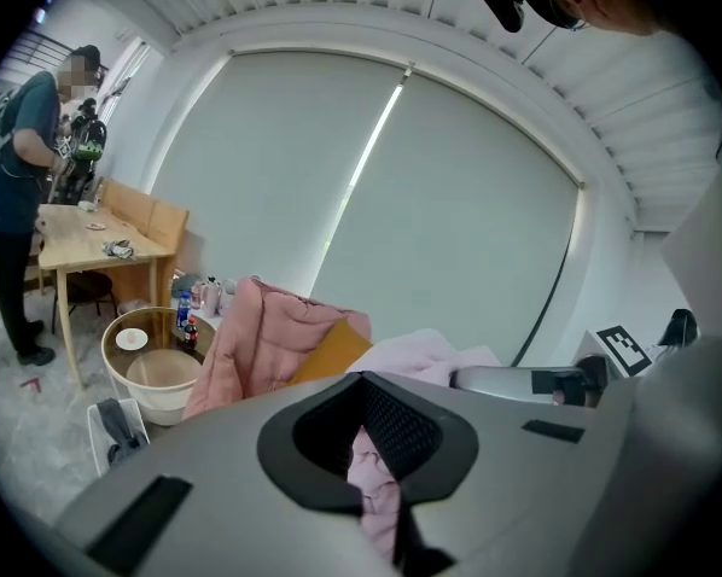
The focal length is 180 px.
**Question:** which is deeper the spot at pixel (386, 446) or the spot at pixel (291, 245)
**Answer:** the spot at pixel (291, 245)

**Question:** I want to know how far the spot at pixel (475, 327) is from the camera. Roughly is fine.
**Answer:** 113 cm

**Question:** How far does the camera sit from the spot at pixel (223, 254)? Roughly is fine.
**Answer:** 105 cm

